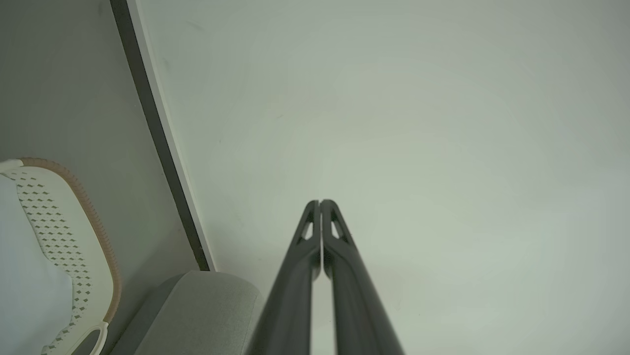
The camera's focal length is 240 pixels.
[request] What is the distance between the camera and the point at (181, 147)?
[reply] roughly 0.708 meters
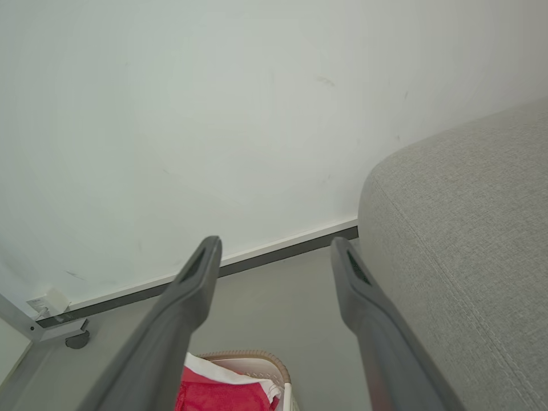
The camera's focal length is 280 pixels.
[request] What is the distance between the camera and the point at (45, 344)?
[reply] roughly 0.833 meters
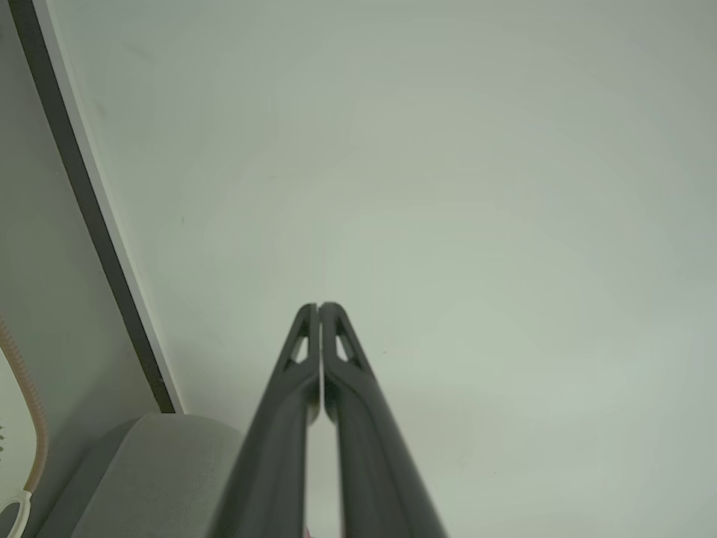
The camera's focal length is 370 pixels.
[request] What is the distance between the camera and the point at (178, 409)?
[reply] roughly 0.922 meters
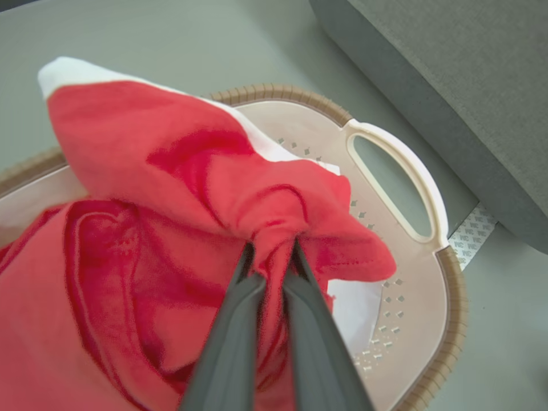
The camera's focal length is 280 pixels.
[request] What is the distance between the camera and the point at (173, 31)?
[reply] roughly 0.427 meters
